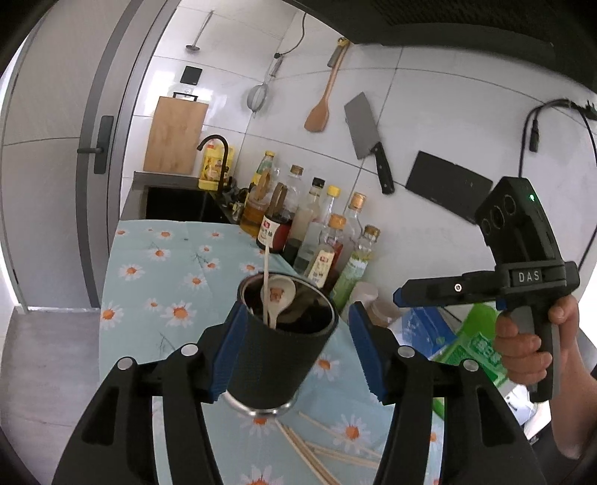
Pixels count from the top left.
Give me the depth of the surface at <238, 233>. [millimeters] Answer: About 718 millimeters
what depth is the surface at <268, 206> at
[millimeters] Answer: About 697 millimeters
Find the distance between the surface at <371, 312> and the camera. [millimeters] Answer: About 424 millimeters
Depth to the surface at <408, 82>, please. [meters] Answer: About 0.393 meters
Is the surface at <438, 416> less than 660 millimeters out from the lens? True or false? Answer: True
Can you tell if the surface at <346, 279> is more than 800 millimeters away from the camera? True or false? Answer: False
